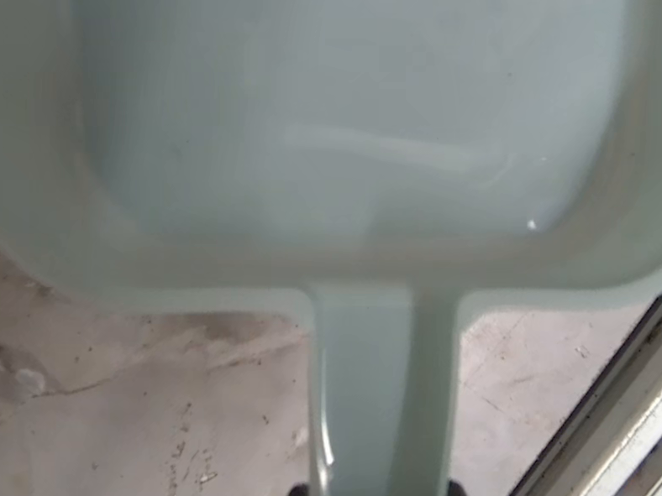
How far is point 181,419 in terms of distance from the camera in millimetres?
171

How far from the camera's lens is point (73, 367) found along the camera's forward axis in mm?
168

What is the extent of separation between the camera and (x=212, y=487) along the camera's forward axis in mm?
178

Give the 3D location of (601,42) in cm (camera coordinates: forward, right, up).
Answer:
(10.4, 5.3, 3.7)

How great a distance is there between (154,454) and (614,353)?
13.7 cm

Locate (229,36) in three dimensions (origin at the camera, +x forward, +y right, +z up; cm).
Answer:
(10.1, -1.8, 3.6)

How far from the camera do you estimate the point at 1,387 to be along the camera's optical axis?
172mm

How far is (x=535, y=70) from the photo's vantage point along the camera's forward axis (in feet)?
0.34

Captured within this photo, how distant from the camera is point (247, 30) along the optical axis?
10.1cm

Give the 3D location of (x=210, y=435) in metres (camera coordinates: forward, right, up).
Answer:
(0.172, -0.034, -0.050)

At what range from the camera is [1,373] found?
0.17 metres

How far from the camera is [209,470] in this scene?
17.6 cm

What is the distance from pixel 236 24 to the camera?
10.1cm

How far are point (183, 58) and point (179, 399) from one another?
100 mm

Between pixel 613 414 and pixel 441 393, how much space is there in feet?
0.35
